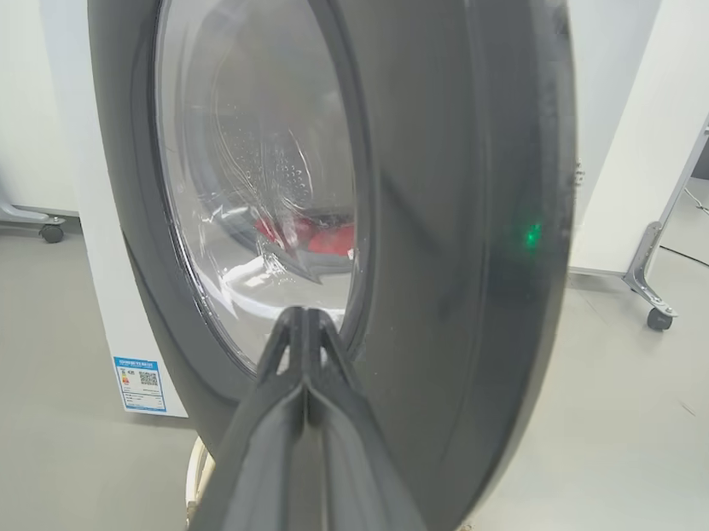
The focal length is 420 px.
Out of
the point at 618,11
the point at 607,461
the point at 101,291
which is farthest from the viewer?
the point at 607,461

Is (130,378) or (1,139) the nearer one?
(130,378)

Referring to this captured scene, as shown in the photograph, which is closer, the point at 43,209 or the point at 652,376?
the point at 652,376

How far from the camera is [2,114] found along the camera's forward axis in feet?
3.198

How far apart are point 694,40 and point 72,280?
1.531 m

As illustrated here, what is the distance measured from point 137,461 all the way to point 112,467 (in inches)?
1.40

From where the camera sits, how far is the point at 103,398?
67.1cm

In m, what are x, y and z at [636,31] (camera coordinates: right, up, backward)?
(0.261, 0.219, -0.411)

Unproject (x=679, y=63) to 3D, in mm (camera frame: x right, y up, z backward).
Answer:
(712, 445, -972)

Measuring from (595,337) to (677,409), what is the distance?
23.6cm

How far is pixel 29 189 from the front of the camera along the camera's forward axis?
1.079m

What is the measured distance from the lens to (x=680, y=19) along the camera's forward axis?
36.47 inches

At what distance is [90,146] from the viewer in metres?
0.431

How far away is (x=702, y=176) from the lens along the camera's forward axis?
115.29 inches

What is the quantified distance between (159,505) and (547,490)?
57.0cm

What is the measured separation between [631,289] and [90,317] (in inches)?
54.93

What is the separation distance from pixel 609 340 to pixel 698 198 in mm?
1955

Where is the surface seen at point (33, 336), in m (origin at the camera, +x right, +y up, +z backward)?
(-0.655, -0.145, -0.776)

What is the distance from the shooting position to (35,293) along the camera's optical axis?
0.904 m

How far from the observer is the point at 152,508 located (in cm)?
52.1

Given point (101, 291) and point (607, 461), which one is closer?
point (101, 291)

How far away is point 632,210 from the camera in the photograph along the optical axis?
3.745 feet

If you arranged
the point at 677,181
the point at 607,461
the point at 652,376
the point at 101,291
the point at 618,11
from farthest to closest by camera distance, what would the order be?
the point at 677,181
the point at 652,376
the point at 607,461
the point at 101,291
the point at 618,11
